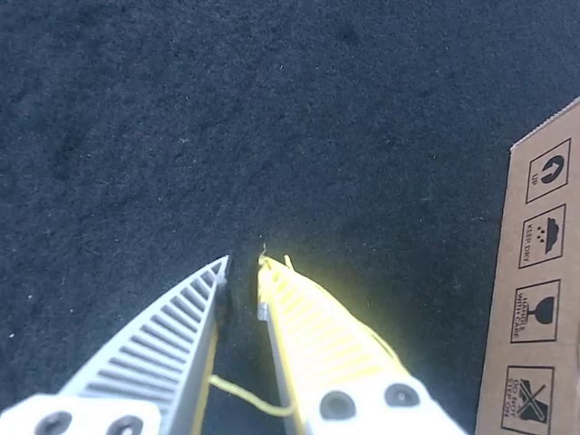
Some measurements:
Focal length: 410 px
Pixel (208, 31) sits twenty-one centimetres from the camera.
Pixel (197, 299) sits eleven centimetres from the camera.
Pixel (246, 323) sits fifteen centimetres from the camera.
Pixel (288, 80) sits twenty-one centimetres from the camera.
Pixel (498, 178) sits twenty-one centimetres from the camera.
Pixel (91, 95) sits nineteen centimetres from the camera.
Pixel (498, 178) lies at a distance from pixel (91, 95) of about twenty centimetres.
